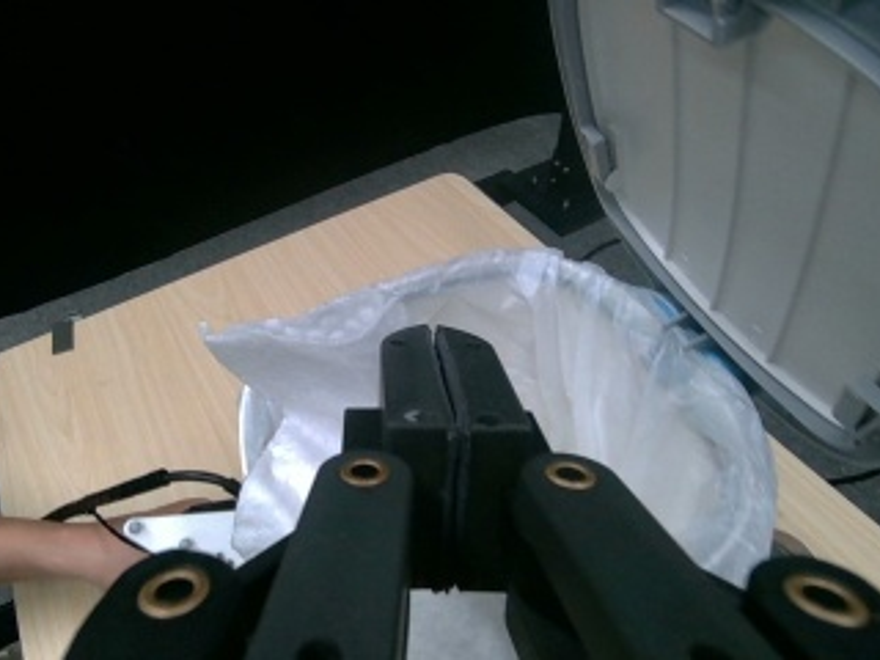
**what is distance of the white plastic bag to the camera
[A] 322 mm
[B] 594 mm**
[A] 322 mm

